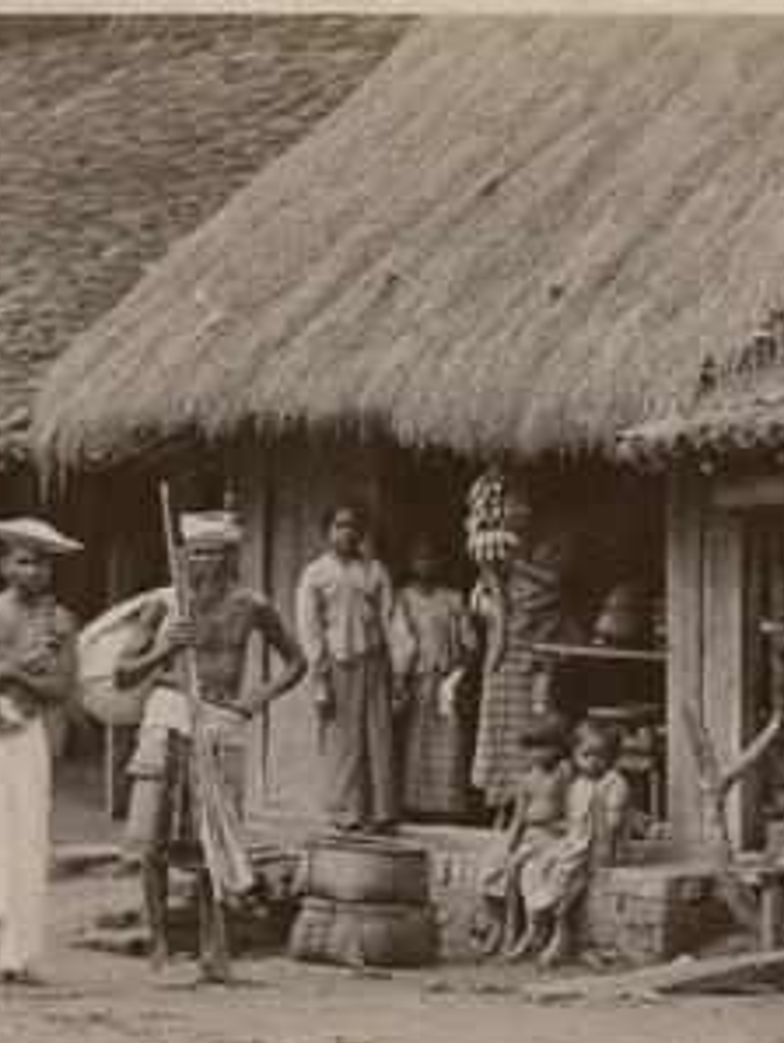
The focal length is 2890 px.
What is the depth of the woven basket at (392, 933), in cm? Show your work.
Edges: (346, 936), (439, 936)
Actual size ≈ 35.5 cm
Apparent size = 439 - 346 = 93 px
Distance from the camera = focal length × actual size / apparent size = 2890 × 35.5 / 93 = 1103.2 cm
